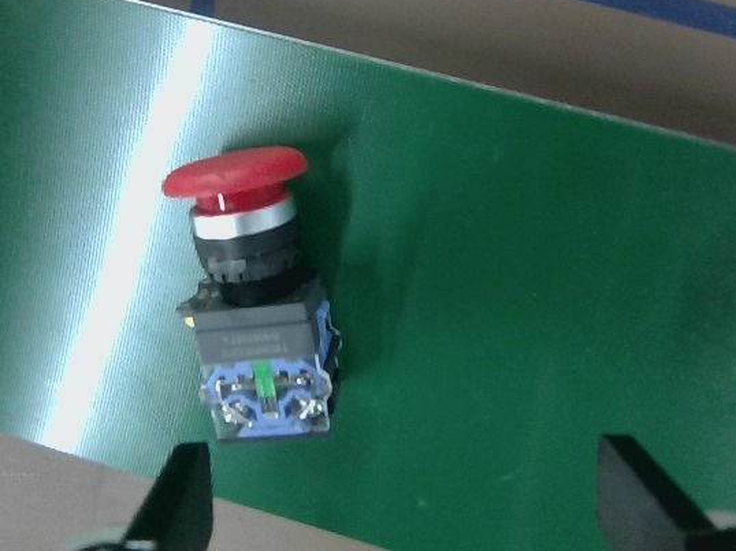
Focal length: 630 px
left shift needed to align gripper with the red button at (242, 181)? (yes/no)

yes

